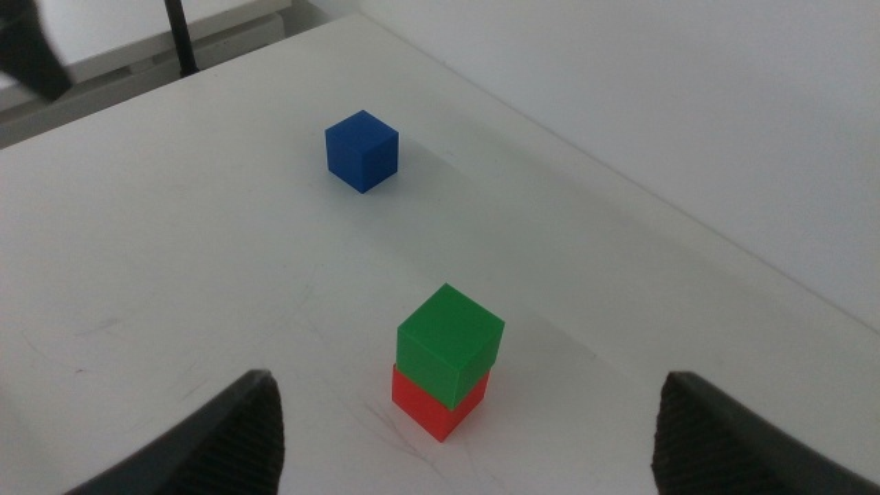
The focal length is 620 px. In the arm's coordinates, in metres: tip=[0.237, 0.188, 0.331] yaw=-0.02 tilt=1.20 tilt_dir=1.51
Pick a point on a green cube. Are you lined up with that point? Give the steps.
Green cube: pixel (450, 337)
Going straight down, the gripper lands: below the picture
Offset right in the picture ≈ 0.016 m
Offset up in the picture ≈ 0.182 m
Picture right, in the arm's axes = (cos(yaw), sin(yaw)) = (cos(-0.02), sin(-0.02)) = (1.000, -0.020)
Picture up, in the arm's axes = (-sin(yaw), cos(yaw)) = (0.020, 1.000)
Move = offset right × picture right + offset up × picture up = 0.016 × (1.000, -0.020) + 0.182 × (0.020, 1.000) = (0.020, 0.182) m
Goal = tip + move = (0.237, 0.188) + (0.020, 0.182) = (0.257, 0.370) m
Length of the move = √(0.020² + 0.182²) = 0.183 m
Lined up (within 0.02 m)? 0.183 ≥ 0.02, so no
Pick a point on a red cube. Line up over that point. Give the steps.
Red cube: pixel (433, 404)
Going straight down, the gripper lands: below the picture
Offset right in the picture ≈ 0.011 m
Offset up in the picture ≈ 0.175 m
Picture right, in the arm's axes = (cos(yaw), sin(yaw)) = (cos(-0.02), sin(-0.02)) = (1.000, -0.020)
Picture up, in the arm's axes = (-sin(yaw), cos(yaw)) = (0.020, 1.000)
Move = offset right × picture right + offset up × picture up = 0.011 × (1.000, -0.020) + 0.175 × (0.020, 1.000) = (0.014, 0.175) m
Goal = tip + move = (0.237, 0.188) + (0.014, 0.175) = (0.251, 0.363) m
Length of the move = √(0.014² + 0.175²) = 0.176 m
Lined up to begin with (within 0.02 m)? 0.176 ≥ 0.02, so no
